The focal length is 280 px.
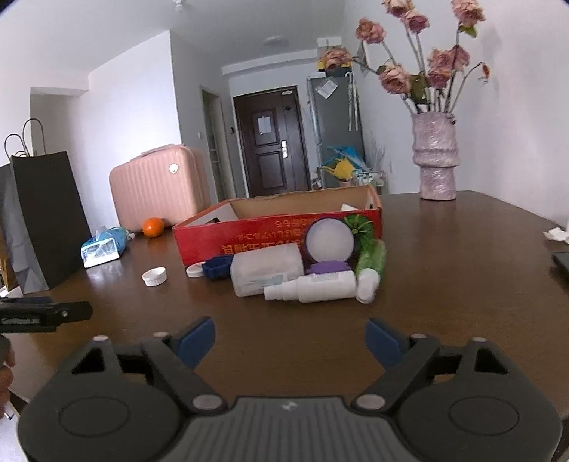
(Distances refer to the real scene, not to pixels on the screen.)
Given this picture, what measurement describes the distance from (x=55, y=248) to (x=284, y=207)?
57.1cm

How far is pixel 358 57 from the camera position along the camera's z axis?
7.285 ft

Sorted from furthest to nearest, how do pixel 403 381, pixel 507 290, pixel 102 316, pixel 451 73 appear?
pixel 451 73 → pixel 102 316 → pixel 507 290 → pixel 403 381

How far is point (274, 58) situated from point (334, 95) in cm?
193.4

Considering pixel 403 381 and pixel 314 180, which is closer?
pixel 403 381

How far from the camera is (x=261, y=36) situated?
3.184m

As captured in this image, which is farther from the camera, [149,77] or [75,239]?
[149,77]

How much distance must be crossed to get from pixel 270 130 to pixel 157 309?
4.879 metres

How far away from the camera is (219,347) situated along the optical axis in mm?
233

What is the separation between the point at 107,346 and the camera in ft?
0.234

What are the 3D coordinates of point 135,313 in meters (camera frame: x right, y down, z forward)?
(-0.196, 0.104, 0.315)

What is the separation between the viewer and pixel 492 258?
302 mm

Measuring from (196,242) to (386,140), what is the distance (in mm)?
1988

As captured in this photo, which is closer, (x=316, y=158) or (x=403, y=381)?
(x=403, y=381)

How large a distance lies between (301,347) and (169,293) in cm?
22.4

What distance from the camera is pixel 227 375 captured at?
0.195 metres

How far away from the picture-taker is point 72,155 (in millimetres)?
2946

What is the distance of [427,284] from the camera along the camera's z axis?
278mm

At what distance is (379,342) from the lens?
11.0 cm

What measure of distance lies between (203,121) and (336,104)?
1.757 m

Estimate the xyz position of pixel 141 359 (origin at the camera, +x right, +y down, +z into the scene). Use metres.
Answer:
(-0.047, 0.040, 0.074)

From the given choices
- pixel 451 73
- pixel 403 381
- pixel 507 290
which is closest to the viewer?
pixel 403 381

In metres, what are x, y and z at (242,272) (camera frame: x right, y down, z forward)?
(-0.049, 0.048, 0.318)
